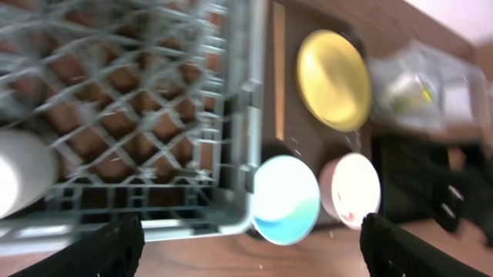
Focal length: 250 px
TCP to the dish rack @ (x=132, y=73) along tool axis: 24 centimetres
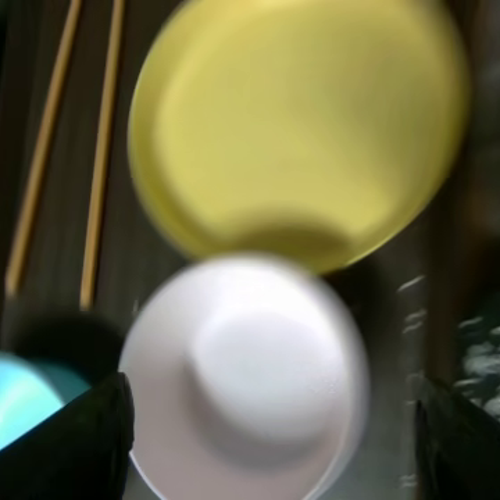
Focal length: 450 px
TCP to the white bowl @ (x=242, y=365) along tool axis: 12 centimetres
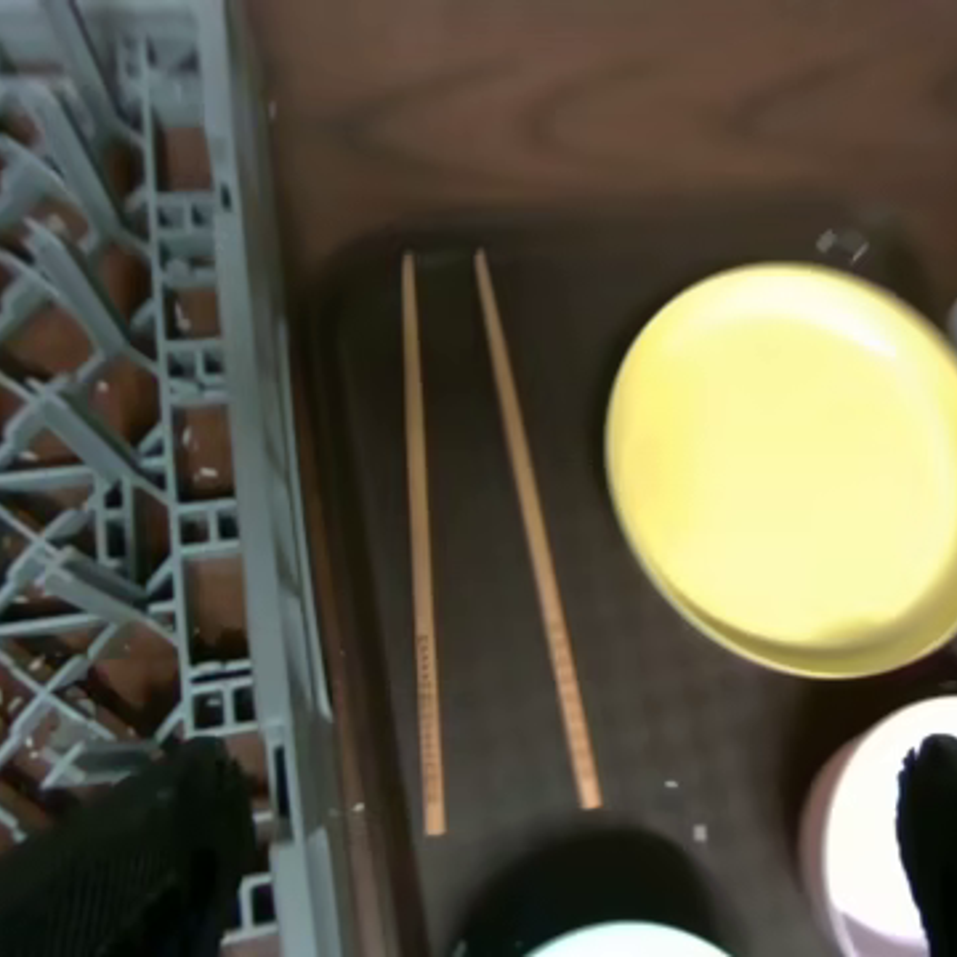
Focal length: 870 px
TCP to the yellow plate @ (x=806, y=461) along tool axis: 28 centimetres
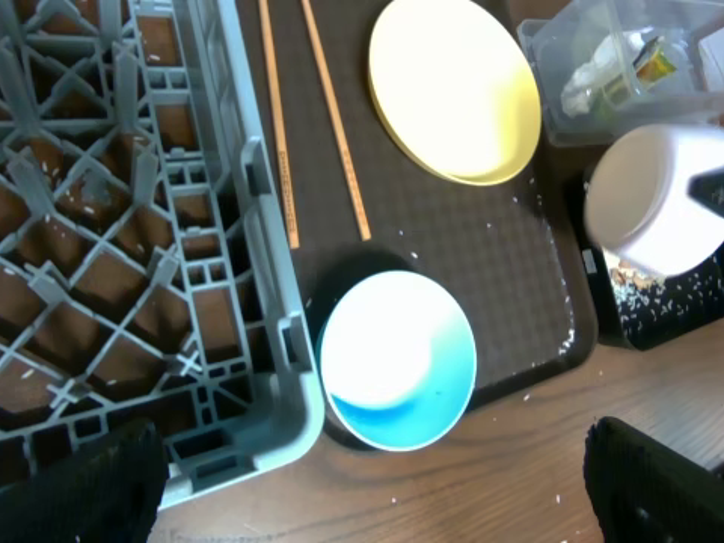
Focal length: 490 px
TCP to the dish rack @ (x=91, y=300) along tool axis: 18 centimetres
